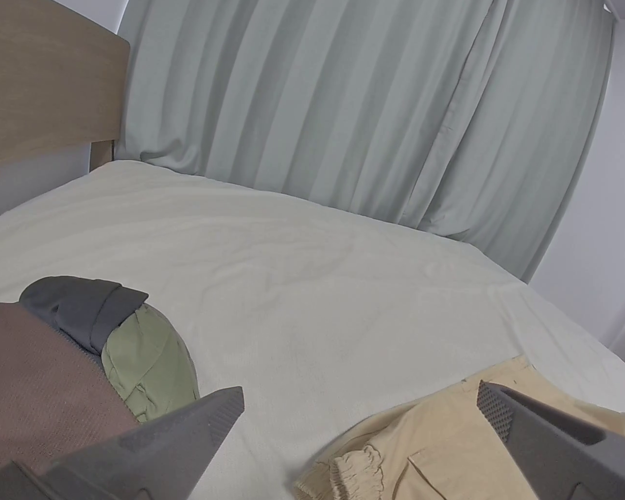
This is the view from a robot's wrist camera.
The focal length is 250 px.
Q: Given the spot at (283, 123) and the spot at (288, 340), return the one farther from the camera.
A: the spot at (283, 123)
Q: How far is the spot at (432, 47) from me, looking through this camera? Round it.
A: about 36 inches
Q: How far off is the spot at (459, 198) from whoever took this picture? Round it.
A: about 49 inches
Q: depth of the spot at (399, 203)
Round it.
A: about 50 inches
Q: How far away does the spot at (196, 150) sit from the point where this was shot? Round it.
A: about 39 inches
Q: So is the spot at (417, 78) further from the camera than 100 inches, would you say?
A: no
